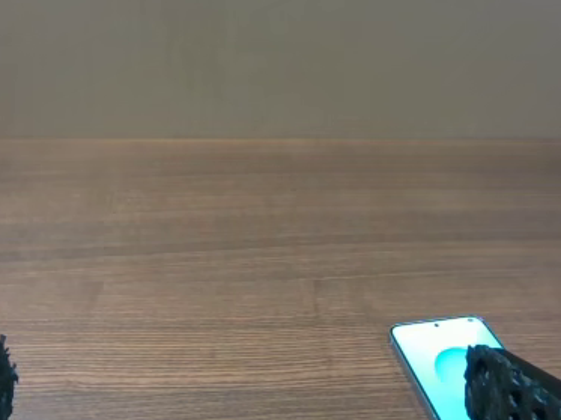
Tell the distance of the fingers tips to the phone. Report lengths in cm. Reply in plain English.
The phone is located 26.4 centimeters from the end effector's fingertips.
